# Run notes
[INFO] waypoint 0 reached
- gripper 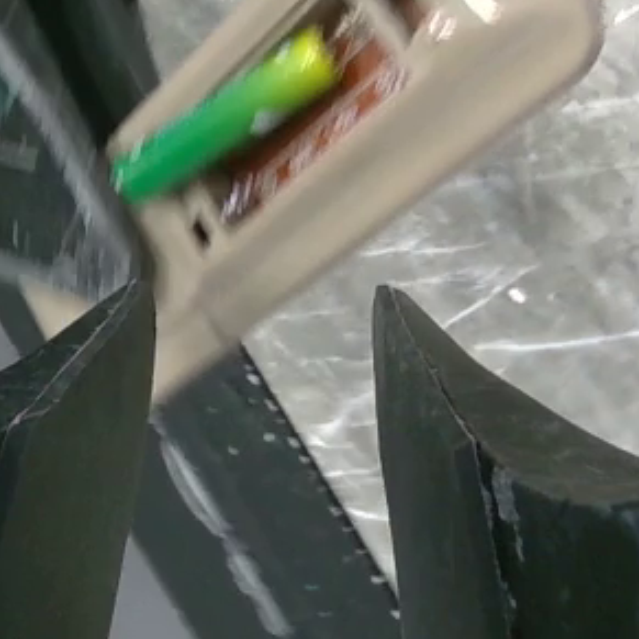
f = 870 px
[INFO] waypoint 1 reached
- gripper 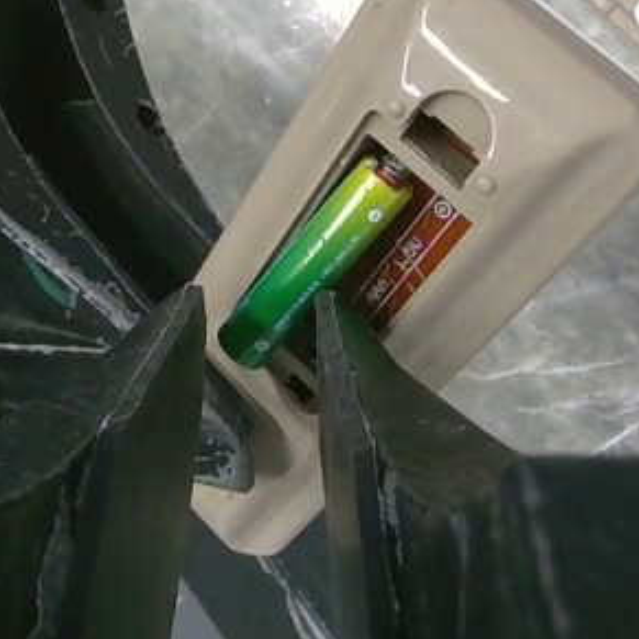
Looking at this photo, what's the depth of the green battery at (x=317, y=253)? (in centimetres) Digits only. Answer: 14.3
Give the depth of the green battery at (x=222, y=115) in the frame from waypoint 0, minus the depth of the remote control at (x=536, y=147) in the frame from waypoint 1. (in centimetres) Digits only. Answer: 3.1
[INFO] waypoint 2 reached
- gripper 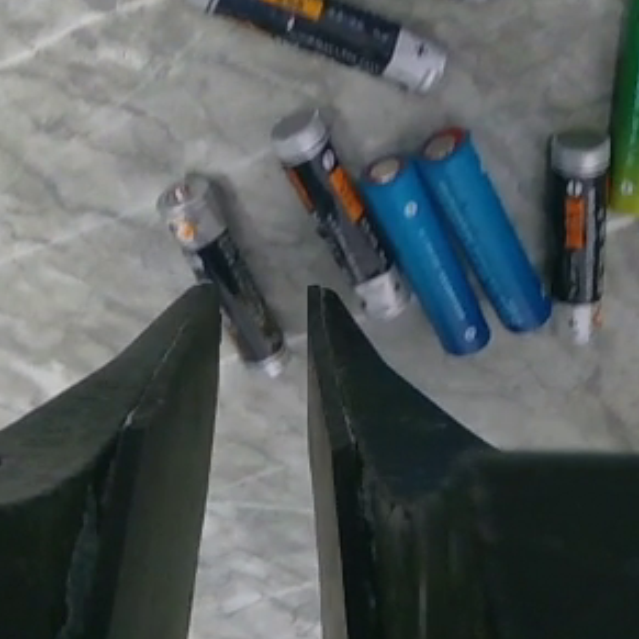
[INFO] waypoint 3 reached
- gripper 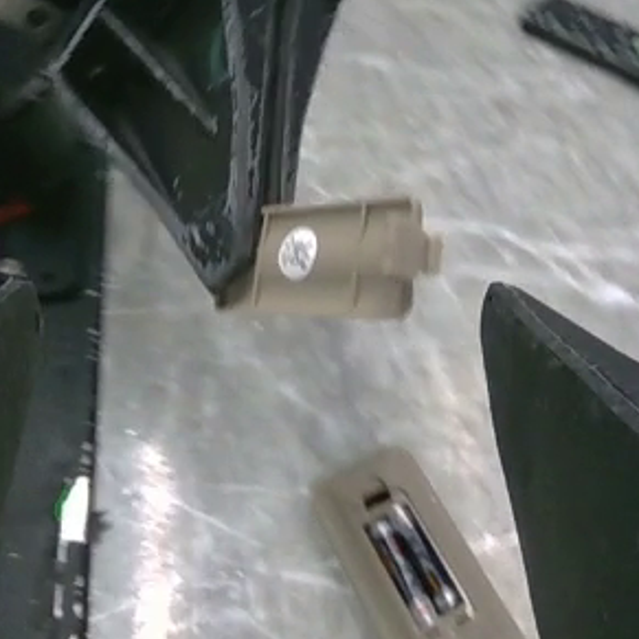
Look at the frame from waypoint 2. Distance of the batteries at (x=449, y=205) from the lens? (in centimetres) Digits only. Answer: 15.1
